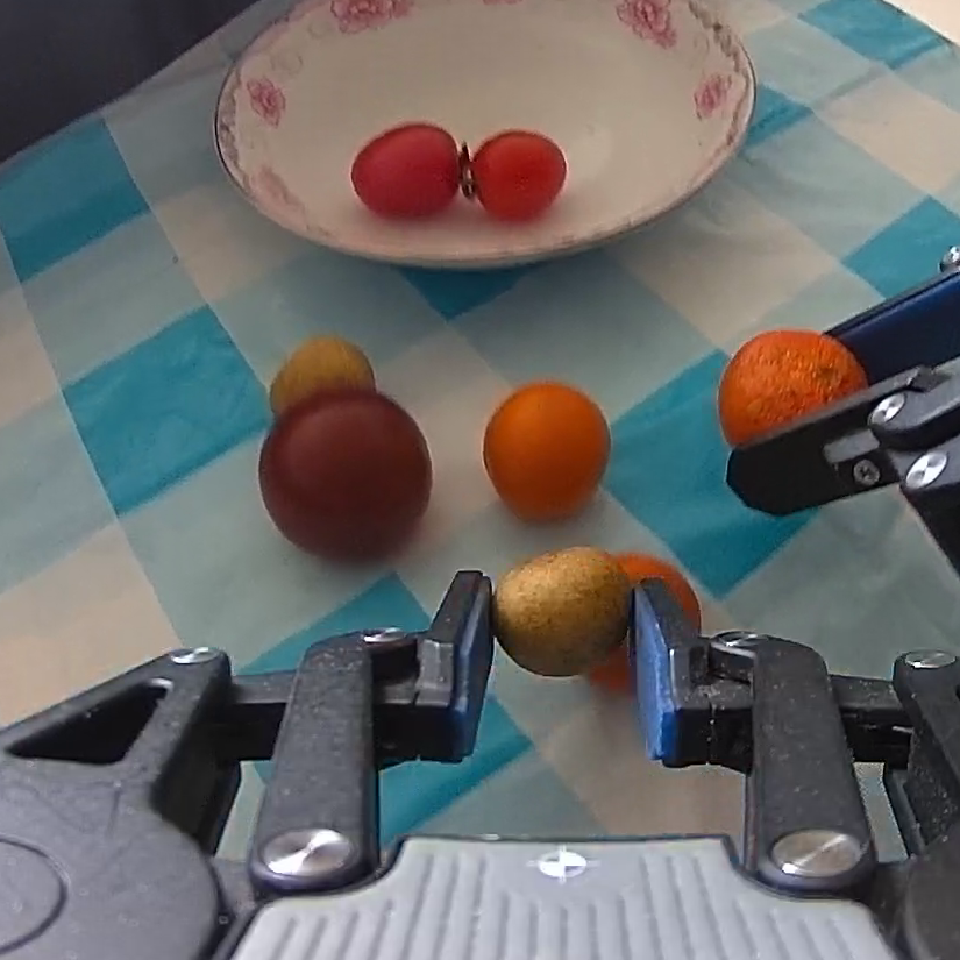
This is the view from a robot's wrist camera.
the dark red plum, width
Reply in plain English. The width across the dark red plum works out to 0.041 metres.
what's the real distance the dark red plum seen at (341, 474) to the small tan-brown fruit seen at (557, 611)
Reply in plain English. The distance separating the dark red plum and the small tan-brown fruit is roughly 0.071 metres.
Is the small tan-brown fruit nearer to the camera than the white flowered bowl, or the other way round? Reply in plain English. The white flowered bowl and the small tan-brown fruit differ in depth, and the closer of them is the small tan-brown fruit.
